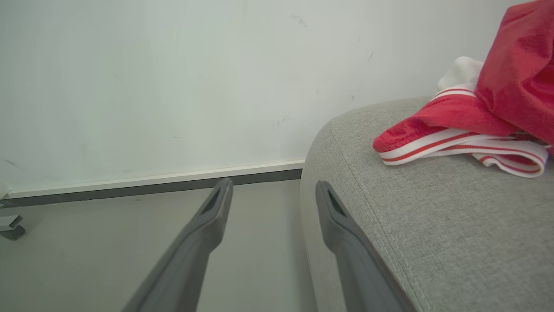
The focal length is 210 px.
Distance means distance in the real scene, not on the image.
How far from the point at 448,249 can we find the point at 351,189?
88 millimetres

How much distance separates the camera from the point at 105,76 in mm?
444

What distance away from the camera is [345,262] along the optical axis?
70 millimetres

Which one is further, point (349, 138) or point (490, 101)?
point (349, 138)

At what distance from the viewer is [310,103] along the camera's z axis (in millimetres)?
521

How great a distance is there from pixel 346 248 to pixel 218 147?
54.3 centimetres

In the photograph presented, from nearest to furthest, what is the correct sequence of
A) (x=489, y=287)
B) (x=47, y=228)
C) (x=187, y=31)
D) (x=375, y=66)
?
(x=489, y=287) → (x=187, y=31) → (x=375, y=66) → (x=47, y=228)

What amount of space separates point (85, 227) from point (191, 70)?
0.54 meters

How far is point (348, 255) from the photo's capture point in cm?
6.9

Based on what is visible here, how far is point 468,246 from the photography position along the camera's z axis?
0.12m

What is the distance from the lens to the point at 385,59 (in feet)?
1.53

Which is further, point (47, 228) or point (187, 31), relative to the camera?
point (47, 228)

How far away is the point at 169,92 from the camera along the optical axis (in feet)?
1.57

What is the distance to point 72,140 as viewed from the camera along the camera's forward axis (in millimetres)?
529

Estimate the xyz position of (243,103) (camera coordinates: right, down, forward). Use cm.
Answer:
(-7.9, -12.6, 50.8)

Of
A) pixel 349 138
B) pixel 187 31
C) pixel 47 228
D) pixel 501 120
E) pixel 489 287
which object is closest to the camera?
pixel 489 287

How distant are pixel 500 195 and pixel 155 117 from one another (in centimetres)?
59.8

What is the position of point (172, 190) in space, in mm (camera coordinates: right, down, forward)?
(-323, 106, 651)

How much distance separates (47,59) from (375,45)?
27.44 inches

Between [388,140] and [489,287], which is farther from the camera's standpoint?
[388,140]

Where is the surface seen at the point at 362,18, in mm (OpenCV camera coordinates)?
(176, -277, 415)

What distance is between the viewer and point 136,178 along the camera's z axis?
623mm

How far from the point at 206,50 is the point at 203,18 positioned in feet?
0.19
